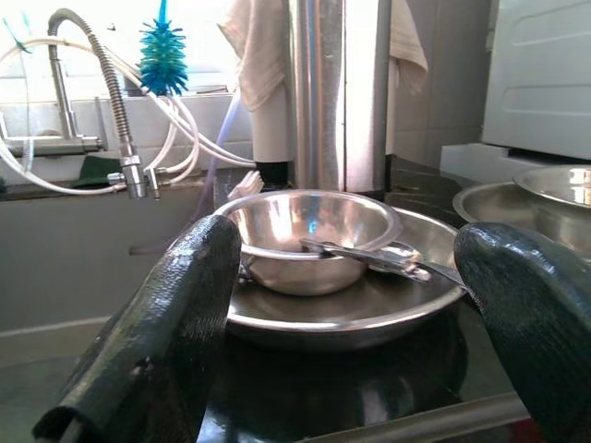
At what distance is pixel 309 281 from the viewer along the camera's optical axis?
22.9cm

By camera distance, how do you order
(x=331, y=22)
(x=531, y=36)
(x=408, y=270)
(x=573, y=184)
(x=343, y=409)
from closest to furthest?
(x=343, y=409)
(x=408, y=270)
(x=573, y=184)
(x=331, y=22)
(x=531, y=36)

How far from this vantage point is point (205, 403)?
7.1cm

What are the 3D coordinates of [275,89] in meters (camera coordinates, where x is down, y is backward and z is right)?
(-0.165, -0.498, -0.028)

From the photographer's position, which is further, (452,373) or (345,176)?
(345,176)

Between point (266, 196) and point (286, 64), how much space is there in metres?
0.23

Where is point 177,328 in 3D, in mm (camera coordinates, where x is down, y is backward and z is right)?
(19, -61, -19)

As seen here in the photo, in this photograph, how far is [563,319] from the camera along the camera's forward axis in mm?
64

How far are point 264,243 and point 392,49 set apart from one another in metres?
0.39

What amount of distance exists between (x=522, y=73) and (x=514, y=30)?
6.1cm

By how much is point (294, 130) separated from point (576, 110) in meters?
0.33

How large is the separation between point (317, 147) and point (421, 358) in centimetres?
28.5

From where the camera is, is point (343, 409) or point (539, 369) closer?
point (539, 369)

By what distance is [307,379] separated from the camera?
165 millimetres

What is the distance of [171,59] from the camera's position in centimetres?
45.5

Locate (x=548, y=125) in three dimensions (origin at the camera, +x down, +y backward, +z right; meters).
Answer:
(-0.111, -0.470, 0.316)

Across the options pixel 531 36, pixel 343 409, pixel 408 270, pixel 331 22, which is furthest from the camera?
pixel 531 36

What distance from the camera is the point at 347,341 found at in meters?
0.17

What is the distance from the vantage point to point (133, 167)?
45.7 centimetres

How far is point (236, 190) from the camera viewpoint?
17.17 inches

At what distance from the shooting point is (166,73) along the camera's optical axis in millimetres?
455

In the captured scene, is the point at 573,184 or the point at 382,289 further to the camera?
the point at 573,184

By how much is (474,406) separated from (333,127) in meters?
0.31
